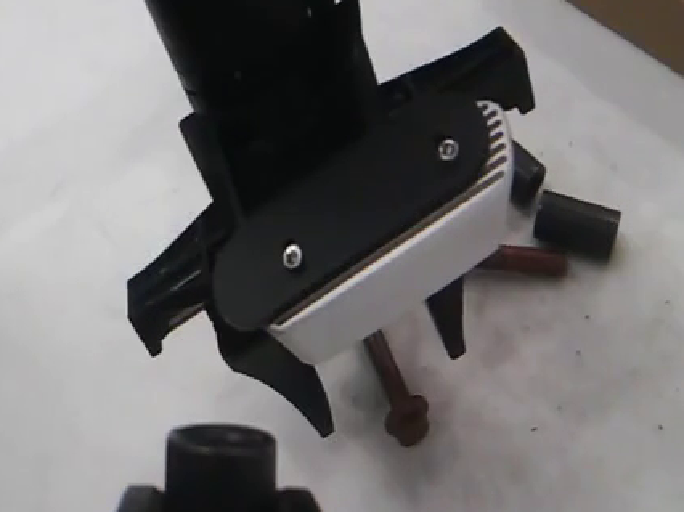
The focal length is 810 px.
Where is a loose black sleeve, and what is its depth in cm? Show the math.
Pixel: (575, 217)
Endpoints: (568, 253), (583, 201)
Apparent size = sqrt((583 - 568)^2 + (253 - 201)^2) = 54 px
Physical size ≈ 2.5 cm
Depth = focal length * physical size / apparent size = 810 * 2.5 / 54 = 37.5 cm
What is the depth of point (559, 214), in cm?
35.6
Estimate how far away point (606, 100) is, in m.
0.395
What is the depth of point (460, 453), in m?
0.336
